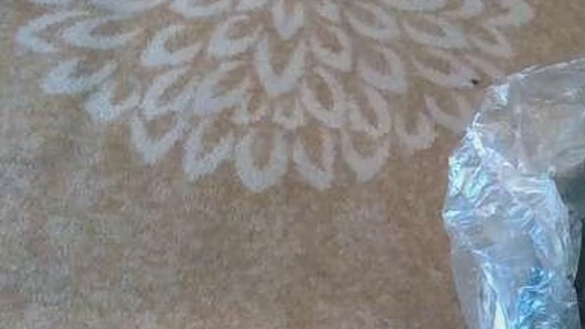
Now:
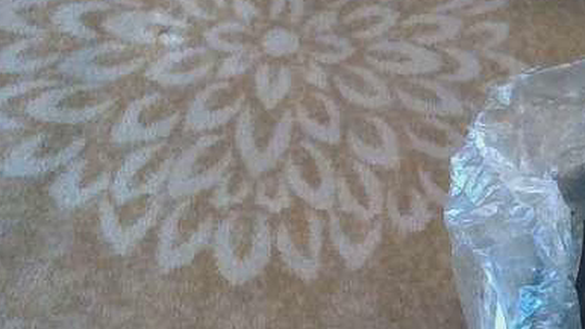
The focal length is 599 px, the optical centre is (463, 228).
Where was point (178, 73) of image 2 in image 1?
[200, 6]
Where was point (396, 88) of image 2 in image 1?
[403, 23]
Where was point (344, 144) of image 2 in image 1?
[355, 71]
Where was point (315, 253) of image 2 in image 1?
[328, 166]
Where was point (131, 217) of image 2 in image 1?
[159, 131]
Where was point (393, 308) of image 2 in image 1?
[400, 216]
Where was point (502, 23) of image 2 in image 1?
out of view
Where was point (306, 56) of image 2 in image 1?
out of view
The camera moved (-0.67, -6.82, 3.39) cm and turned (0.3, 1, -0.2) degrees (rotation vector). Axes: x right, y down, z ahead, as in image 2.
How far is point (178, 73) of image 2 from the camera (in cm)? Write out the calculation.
Same point in image 1: (200, 6)
Lens distortion: small
Corrected for the turn = (200, 6) rotated by (-0.3, -1, 0.2) degrees = (189, 7)
Disparity in y = 7 - 73 = -66 px
Pixels from centre = 7 - 228 = -221 px
Depth = (focal length · move down - pixels from centre · move ahead) / disparity = (599 · (-6.82) - (-221) · 3.39) / (-66) = (-4085.18 - (-749.19)) / (-66) = -3335.99 / (-66) = 50.5 cm
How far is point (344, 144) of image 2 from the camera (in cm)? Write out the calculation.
Same point in image 1: (355, 71)
Lens distortion: small
Corrected for the turn = (355, 71) rotated by (-0.3, -1, 0.2) degrees = (345, 73)
Disparity in y = 73 - 144 = -71 px
Pixels from centre = 73 - 228 = -155 px
Depth = (focal length · move down - pixels from centre · move ahead) / disparity = (599 · (-6.82) - (-155) · 3.39) / (-71) = (-4085.18 - (-525.45)) / (-71) = -3559.73 / (-71) = 50.1 cm
